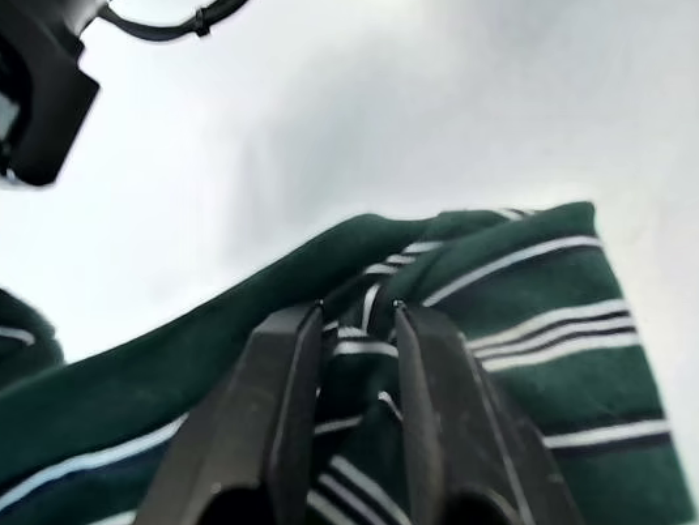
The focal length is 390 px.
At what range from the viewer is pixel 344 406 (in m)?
0.097

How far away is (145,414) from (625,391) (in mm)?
108

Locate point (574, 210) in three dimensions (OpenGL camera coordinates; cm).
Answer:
(5.7, 1.3, -10.2)

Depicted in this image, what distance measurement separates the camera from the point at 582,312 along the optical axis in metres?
0.087

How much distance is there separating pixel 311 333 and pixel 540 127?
0.316ft

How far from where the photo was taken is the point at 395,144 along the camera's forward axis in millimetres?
152

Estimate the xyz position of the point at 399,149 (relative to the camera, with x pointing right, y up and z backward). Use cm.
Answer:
(1.9, 4.2, -15.0)

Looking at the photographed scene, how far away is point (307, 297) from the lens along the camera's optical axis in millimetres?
111

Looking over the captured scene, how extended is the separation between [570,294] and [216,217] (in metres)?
0.158

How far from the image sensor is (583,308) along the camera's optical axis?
3.41 inches

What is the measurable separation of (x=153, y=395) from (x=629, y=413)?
0.349 feet

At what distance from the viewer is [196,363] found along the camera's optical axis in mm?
104

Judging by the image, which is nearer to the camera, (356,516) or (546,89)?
(356,516)

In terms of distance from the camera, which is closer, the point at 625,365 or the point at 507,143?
the point at 625,365

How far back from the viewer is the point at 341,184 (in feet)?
0.518

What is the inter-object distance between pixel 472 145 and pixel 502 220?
41 mm

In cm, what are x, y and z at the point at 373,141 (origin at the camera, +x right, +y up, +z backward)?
(0.9, 4.8, -15.8)

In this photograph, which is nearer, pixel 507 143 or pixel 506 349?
pixel 506 349

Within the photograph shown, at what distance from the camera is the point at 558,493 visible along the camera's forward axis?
0.183ft

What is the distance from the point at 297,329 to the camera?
0.259 feet

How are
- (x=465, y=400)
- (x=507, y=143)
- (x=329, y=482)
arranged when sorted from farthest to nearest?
(x=507, y=143) → (x=329, y=482) → (x=465, y=400)

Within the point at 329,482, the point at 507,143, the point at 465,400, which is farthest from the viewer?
the point at 507,143

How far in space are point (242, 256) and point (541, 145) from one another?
12.1 cm
